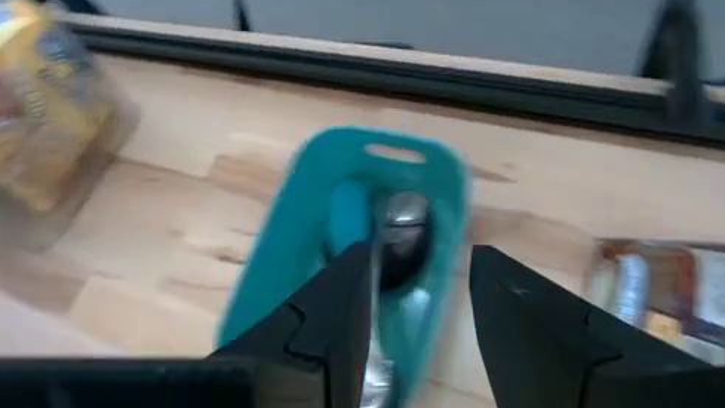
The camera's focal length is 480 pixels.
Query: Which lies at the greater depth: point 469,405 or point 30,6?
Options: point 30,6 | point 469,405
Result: point 30,6
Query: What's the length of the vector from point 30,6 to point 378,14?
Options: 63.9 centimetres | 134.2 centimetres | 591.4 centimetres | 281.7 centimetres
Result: 134.2 centimetres
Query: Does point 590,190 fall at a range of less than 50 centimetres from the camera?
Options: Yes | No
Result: Yes
